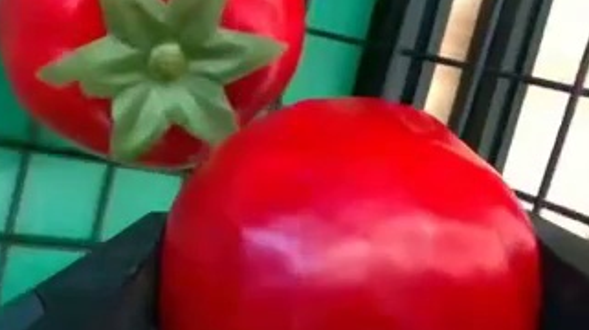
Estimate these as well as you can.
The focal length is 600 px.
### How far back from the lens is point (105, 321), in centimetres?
Approximately 7.2 cm

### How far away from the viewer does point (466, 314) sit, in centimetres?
Approximately 7.9 cm

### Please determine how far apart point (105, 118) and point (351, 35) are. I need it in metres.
Approximately 0.120 m

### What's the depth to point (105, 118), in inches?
Approximately 5.1 in

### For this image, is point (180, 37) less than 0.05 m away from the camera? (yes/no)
No

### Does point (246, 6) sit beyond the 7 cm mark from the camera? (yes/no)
Yes

